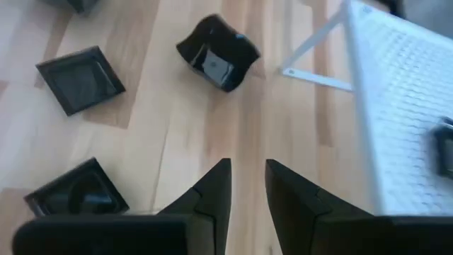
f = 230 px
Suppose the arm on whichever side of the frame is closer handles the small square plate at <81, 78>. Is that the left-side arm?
yes
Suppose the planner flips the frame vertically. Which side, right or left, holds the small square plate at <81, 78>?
left
